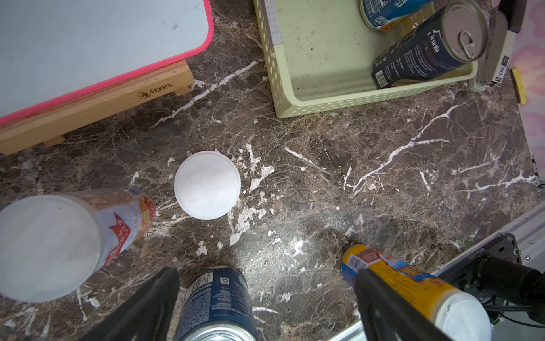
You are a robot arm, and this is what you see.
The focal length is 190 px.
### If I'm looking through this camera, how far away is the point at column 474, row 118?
Approximately 0.38 m.

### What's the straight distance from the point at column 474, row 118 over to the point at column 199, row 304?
Approximately 0.56 m.

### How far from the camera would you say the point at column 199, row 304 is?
Approximately 0.19 m.

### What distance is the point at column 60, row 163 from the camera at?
Approximately 0.23 m.

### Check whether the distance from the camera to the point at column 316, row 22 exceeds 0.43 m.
No.

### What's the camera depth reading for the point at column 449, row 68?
Approximately 0.24 m.

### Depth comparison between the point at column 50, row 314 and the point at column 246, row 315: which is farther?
The point at column 50, row 314.

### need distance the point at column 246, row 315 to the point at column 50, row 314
Approximately 0.24 m.

